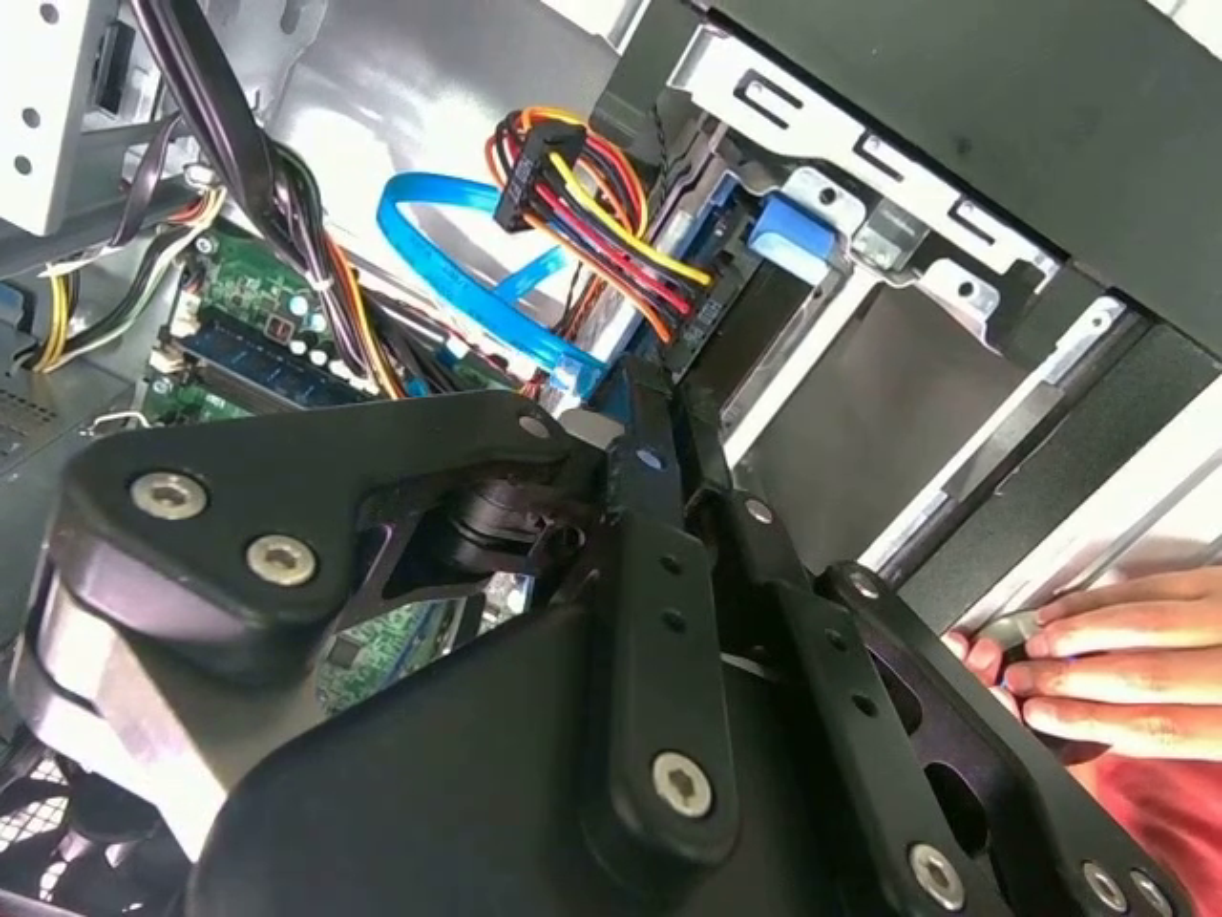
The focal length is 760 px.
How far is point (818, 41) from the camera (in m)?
0.12
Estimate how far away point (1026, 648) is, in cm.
37.8
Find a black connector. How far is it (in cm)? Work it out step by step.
Location: (548, 138)
Opposite edges: (501, 224), (568, 124)
Span in pixels = sqrt((568 - 501)^2 + (224 - 124)^2) = 120 px
True span: about 2.5 cm
Depth = focal length * true span / span in pixels = 760 * 2.5 / 120 = 15.8 cm
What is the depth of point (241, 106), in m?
0.18
